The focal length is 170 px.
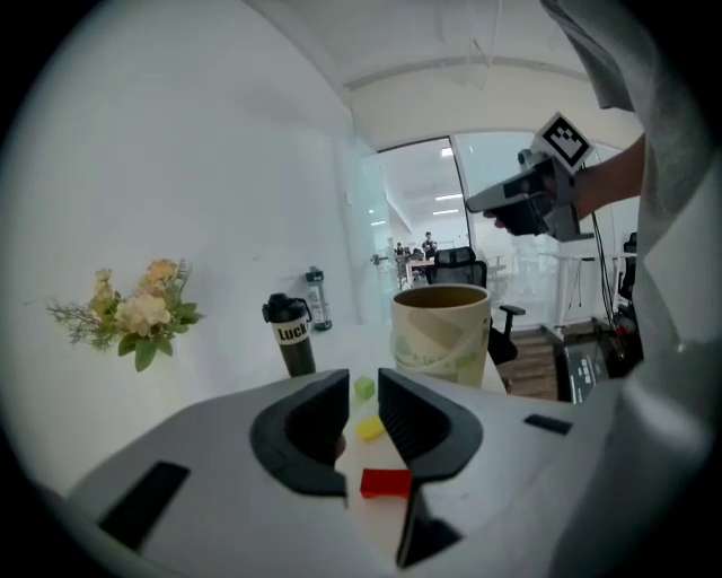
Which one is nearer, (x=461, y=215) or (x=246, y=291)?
(x=246, y=291)

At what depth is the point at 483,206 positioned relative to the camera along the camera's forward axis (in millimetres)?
176

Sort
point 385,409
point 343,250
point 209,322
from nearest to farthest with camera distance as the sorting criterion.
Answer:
point 385,409 < point 209,322 < point 343,250

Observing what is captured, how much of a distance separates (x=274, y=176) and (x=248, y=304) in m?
0.461

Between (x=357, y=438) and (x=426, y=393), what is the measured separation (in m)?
0.236

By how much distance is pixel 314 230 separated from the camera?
2.402 ft

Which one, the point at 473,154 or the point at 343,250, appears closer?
the point at 343,250

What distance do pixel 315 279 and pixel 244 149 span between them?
518 millimetres

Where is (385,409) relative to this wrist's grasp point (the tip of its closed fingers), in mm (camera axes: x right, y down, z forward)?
(7, 26, -15)

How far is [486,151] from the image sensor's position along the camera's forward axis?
1.339m

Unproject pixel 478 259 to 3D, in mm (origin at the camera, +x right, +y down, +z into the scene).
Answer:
(1329, -313, 1694)

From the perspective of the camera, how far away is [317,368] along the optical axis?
0.417 meters

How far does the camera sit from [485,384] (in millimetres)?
264

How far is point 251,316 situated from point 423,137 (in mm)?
2336

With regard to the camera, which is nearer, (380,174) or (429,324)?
(429,324)

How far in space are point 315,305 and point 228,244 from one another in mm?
378

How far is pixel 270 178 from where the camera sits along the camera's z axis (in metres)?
0.498

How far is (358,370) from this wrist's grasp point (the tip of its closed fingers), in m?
0.324

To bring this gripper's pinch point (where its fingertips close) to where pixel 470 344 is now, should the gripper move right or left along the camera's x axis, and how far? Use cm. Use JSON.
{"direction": "right", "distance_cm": 14.9}

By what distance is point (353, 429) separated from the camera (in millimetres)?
230

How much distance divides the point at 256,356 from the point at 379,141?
2.395m

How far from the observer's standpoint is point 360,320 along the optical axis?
1.124 meters

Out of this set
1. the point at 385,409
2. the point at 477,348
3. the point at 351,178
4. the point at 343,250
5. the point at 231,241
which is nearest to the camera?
the point at 385,409

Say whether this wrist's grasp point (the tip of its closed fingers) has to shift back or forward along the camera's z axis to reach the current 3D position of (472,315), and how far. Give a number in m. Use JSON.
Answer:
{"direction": "forward", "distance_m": 0.097}

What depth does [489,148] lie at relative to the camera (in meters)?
1.312

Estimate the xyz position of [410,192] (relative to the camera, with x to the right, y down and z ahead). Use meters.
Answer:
(0.636, -1.246, 2.031)

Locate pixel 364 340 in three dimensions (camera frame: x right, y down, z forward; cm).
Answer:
(1.0, 18.1, 55.2)
